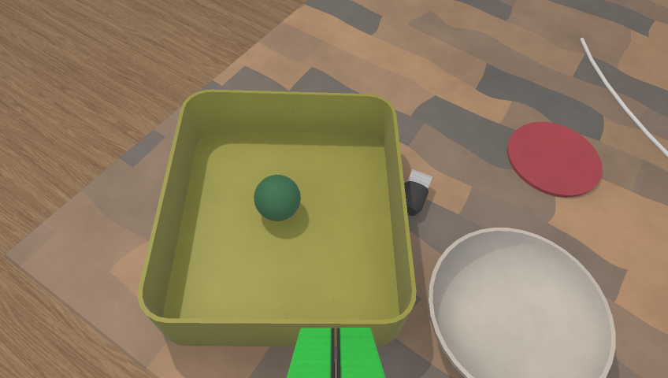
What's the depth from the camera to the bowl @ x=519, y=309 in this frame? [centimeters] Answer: 37.1 cm.
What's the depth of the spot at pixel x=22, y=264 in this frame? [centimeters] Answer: 37.6 cm.
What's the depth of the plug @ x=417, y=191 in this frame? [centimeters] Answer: 41.2 cm.
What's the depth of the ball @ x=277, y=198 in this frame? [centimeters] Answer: 37.6 cm.
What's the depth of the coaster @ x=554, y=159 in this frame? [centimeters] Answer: 45.9 cm.
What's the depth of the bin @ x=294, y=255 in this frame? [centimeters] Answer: 38.9 cm.
